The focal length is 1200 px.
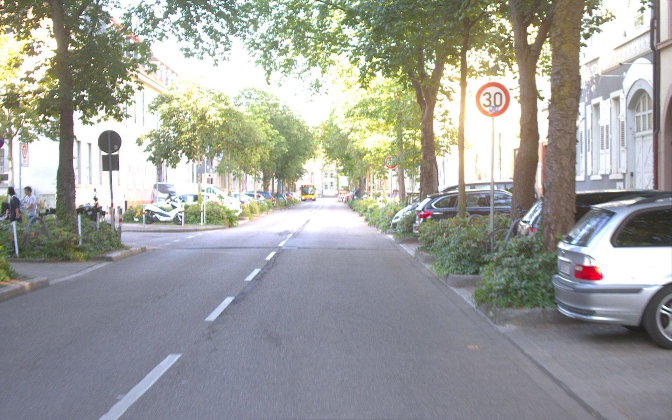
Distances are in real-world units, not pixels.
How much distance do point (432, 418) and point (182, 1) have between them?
20.8 m

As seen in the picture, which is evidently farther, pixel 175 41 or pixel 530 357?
pixel 175 41

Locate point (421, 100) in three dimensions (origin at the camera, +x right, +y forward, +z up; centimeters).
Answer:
(315, 4288, 375)

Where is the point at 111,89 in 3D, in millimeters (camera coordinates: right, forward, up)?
(-5211, 28122, 2702)

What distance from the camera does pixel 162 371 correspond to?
10.4 meters

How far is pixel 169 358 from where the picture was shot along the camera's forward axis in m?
11.3

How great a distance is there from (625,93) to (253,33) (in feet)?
39.6

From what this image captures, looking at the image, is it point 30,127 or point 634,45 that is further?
point 30,127

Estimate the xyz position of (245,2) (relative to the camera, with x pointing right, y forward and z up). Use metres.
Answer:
(-2.31, 31.26, 5.27)

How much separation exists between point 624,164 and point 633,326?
25961 millimetres

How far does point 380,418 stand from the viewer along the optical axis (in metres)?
8.37

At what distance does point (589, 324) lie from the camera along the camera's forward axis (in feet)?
37.1

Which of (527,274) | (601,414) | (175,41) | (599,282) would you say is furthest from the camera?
(175,41)

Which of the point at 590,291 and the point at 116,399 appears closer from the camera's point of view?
the point at 116,399

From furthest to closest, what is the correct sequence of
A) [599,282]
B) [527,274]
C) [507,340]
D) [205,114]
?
[205,114], [527,274], [507,340], [599,282]

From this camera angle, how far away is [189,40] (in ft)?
102

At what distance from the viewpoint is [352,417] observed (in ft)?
27.3

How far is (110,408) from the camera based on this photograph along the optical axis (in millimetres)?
8543

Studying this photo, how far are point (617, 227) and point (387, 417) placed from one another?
3.87 meters

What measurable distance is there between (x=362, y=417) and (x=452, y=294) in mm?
10251

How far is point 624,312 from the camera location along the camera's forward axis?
1107cm

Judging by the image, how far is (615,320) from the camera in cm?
1114

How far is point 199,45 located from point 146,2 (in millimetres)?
2533
